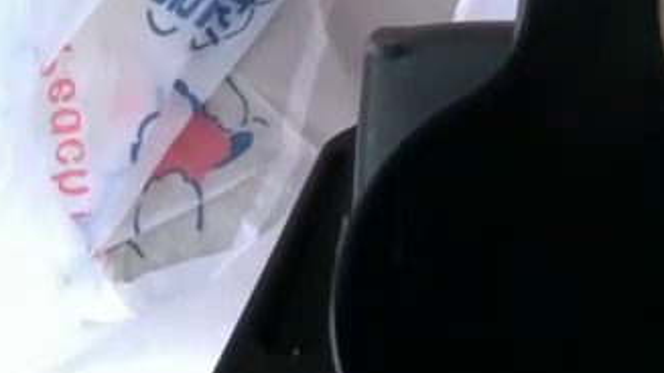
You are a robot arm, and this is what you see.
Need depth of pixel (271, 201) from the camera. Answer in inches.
11.0in
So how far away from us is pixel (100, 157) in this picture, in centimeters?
29.3cm
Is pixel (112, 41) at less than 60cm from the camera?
Yes
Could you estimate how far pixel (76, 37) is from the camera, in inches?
11.4in
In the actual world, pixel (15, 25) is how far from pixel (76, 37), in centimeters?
2.8cm
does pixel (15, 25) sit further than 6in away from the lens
Yes
